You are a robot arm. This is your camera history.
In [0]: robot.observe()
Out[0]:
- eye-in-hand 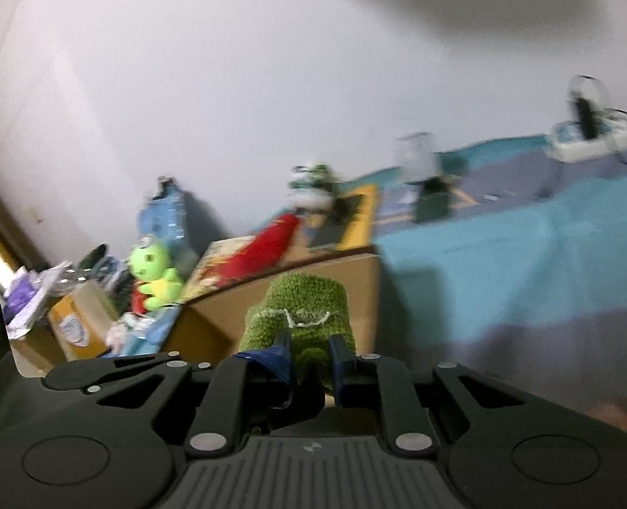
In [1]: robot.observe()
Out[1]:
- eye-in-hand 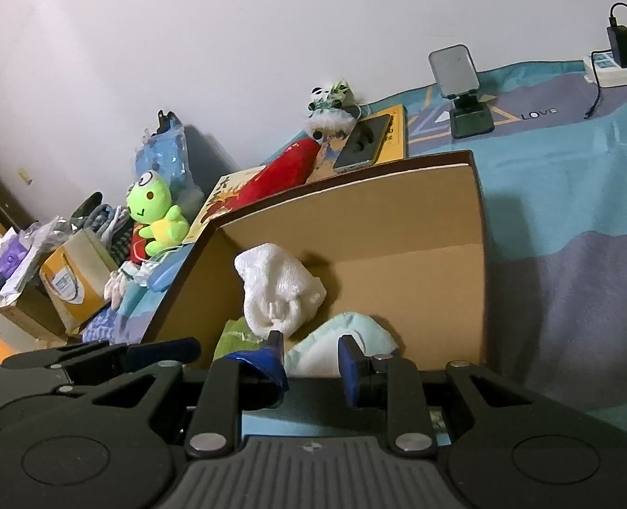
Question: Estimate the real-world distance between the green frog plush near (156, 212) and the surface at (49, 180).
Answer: Approx. 38.6 in.

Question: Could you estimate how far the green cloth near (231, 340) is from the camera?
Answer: Approx. 14.7 in.

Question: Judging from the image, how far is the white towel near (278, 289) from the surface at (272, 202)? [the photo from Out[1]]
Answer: Approx. 4.2 in.

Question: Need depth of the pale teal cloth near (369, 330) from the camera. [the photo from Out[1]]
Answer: Approx. 12.1 in.

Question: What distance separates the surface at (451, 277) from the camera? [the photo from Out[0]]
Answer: Approx. 17.4 in.

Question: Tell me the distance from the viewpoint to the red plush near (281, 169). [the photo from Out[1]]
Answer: Approx. 24.1 in.

